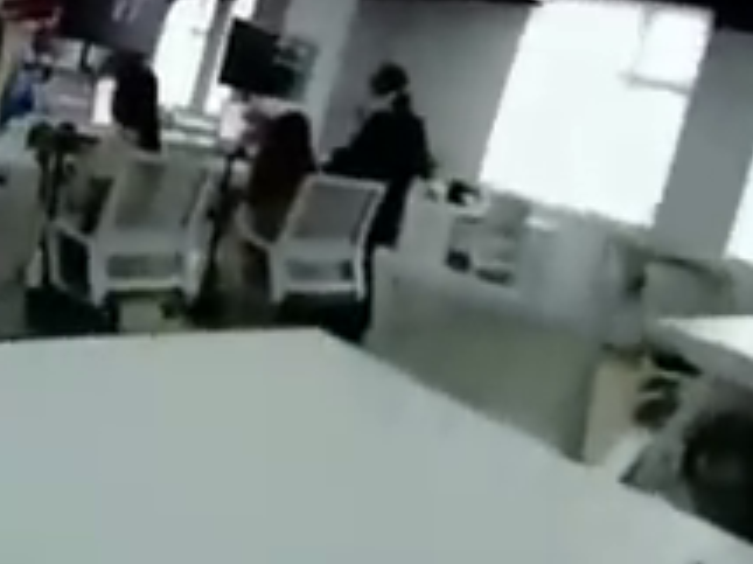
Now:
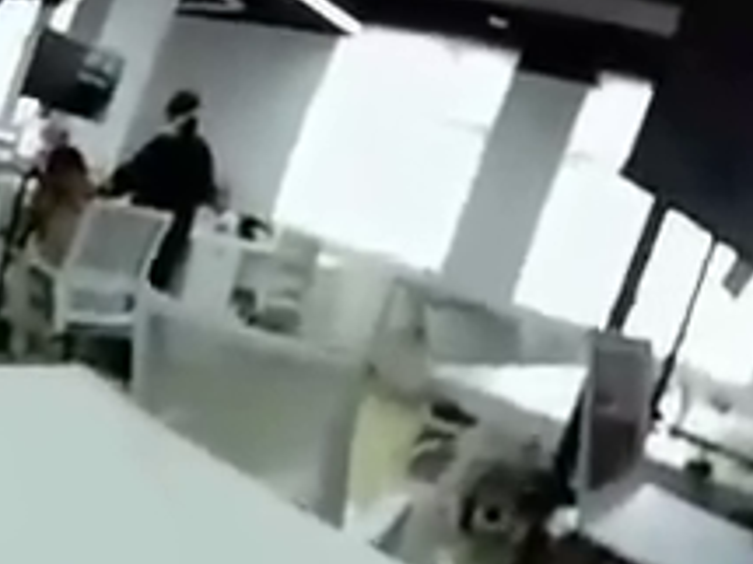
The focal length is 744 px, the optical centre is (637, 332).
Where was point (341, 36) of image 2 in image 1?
[532, 4]
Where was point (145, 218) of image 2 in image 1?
[358, 190]
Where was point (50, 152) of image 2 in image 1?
[258, 132]
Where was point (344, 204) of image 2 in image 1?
[547, 168]
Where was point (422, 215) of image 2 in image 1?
[628, 174]
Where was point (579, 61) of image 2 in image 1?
out of view
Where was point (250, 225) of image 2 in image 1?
[459, 191]
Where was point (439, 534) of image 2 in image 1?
[665, 479]
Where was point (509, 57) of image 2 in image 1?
[703, 16]
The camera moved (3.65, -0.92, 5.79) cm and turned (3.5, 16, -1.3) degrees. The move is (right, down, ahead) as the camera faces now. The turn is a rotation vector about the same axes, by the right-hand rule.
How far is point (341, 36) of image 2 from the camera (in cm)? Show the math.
In image 1: (532, 4)
Lens distortion: too large to triangulate
Depth by eye ≈ 529.0 cm
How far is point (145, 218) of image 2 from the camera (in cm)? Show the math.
In image 1: (358, 190)
Lens distortion: too large to triangulate
Depth by eye ≈ 238.9 cm
